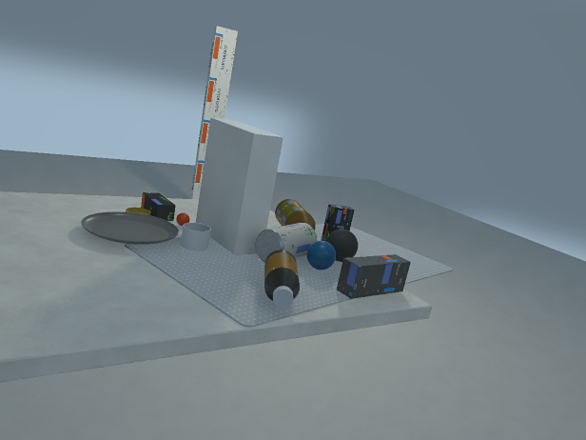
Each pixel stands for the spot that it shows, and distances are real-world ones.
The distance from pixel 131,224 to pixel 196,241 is 16.2cm.
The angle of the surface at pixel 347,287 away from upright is 0 degrees.
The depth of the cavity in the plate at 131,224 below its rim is 1.1cm.
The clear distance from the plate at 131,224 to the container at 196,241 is 1.1cm.
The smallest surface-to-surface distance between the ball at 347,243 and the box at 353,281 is 8.9cm.
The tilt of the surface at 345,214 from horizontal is 89 degrees.
